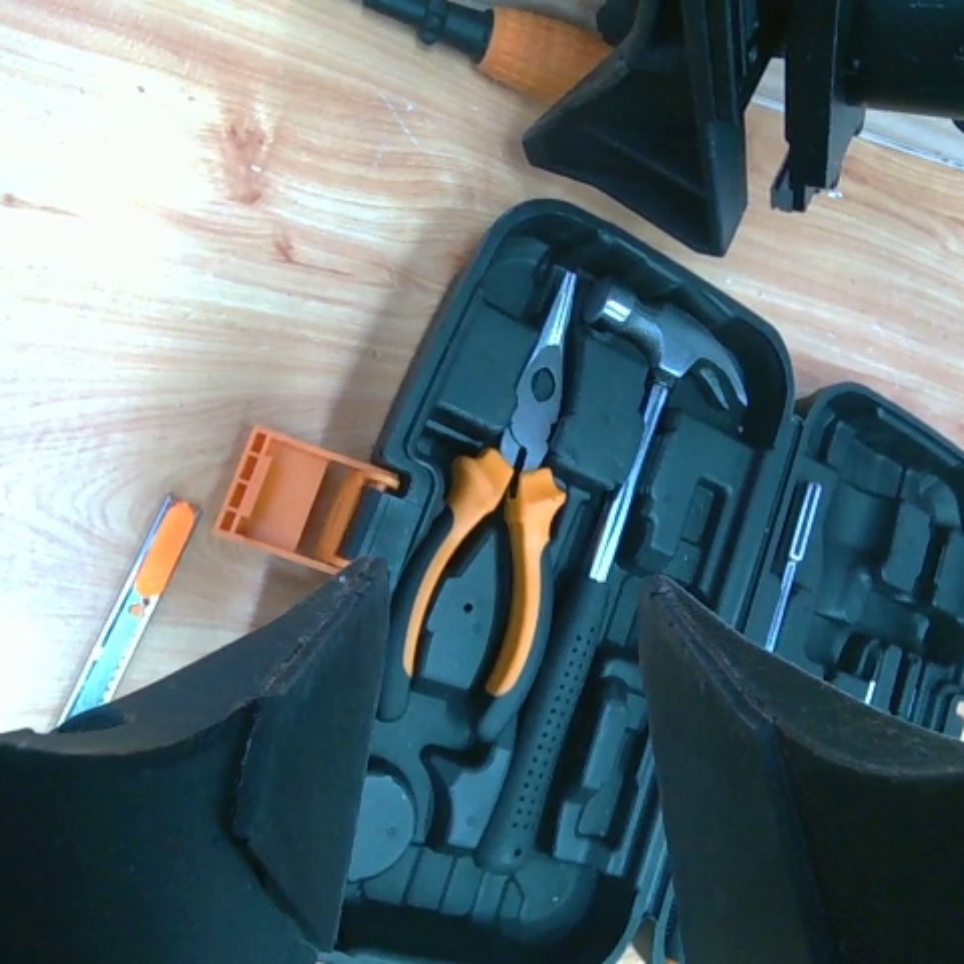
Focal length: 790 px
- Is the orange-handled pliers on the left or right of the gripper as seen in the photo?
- Left
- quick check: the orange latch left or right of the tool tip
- Left
